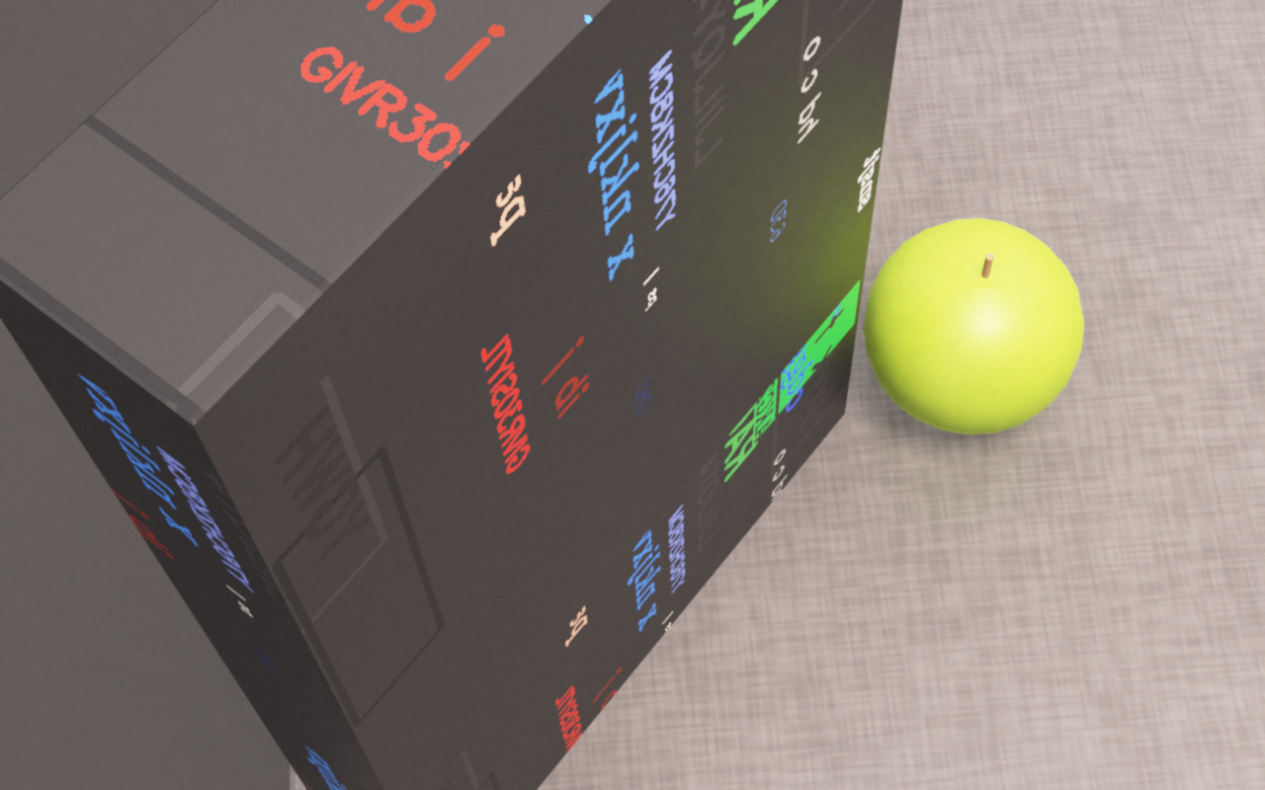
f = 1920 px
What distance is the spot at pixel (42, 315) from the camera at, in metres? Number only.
0.288

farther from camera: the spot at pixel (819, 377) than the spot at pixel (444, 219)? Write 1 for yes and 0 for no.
1

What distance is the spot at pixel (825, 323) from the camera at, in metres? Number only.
0.528

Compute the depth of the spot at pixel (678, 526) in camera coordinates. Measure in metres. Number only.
0.521

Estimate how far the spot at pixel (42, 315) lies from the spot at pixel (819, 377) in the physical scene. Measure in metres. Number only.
0.304

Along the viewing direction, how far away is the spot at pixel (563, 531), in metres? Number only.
0.442

